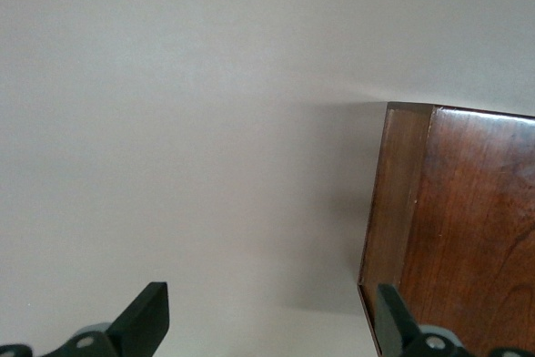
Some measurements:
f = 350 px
[INFO] range to the box seen at column 482, row 229 from gripper tips: 347 mm
